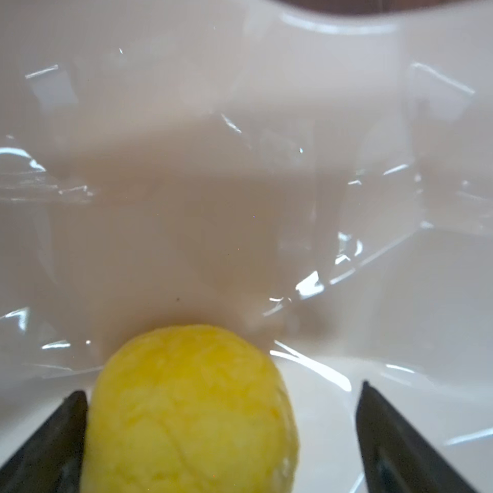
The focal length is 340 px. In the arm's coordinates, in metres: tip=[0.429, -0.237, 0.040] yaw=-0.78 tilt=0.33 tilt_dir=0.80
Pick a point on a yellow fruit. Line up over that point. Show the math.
Yellow fruit: at (190, 419)
Where the gripper would land: (223, 404)
Gap right in the picture: about -0.007 m
Gap up in the picture: about 0.011 m (measured parallel to the ground, though from here the point appears below the landing spot)
Picture right, in the arm's axes = (cos(yaw), sin(yaw)) = (cos(-0.78), sin(-0.78)) = (0.711, -0.703)
Picture up, in the arm's axes = (-sin(yaw), cos(yaw)) = (0.703, 0.711)
Move = gap right * picture right + gap up * picture up = -0.007 * (0.711, -0.703) + 0.011 * (0.703, 0.711) = (0.003, 0.013) m
New position = tip + move = (0.429, -0.237) + (0.003, 0.013) = (0.432, -0.224) m
Length of the move = sqrt(0.003^2 + 0.013^2) = 0.013 m
Already lined up (within 0.02 m)? 0.013 < 0.02, so yes
